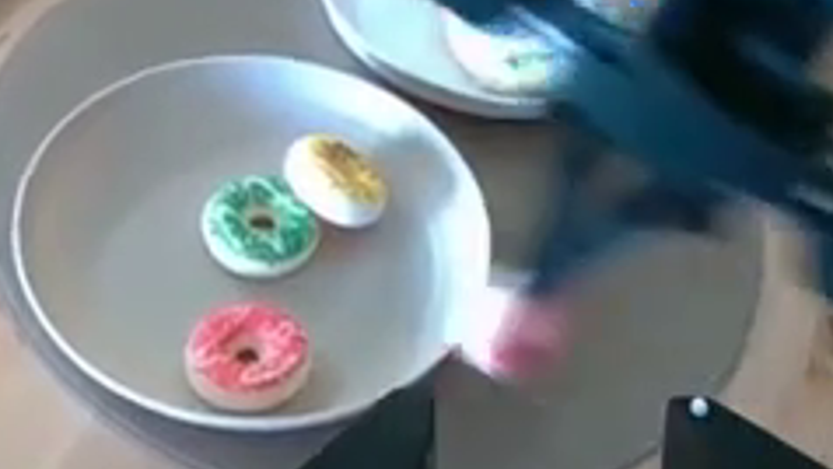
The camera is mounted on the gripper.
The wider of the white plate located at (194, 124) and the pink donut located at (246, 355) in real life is the white plate.
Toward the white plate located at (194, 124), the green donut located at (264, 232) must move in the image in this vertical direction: up.
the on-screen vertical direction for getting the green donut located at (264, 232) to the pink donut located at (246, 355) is down
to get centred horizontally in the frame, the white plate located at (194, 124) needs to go right.
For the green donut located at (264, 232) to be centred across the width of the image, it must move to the right.
